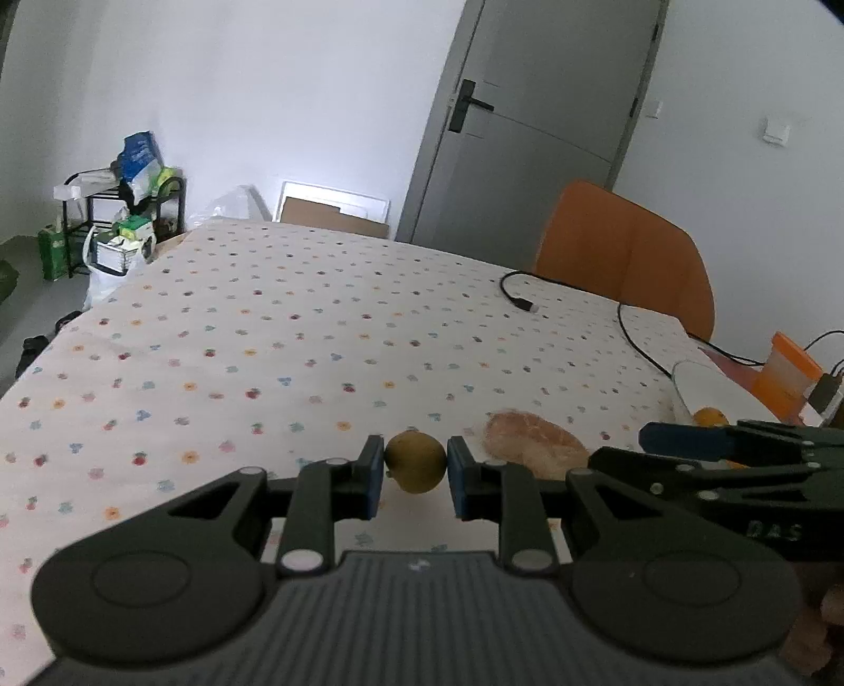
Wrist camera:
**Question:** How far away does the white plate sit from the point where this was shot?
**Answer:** 30.5 centimetres

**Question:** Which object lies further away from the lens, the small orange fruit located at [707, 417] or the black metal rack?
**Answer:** The black metal rack

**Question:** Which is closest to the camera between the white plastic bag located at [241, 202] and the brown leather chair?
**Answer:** The brown leather chair

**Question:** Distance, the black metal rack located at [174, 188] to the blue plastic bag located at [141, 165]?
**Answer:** 19.4 centimetres

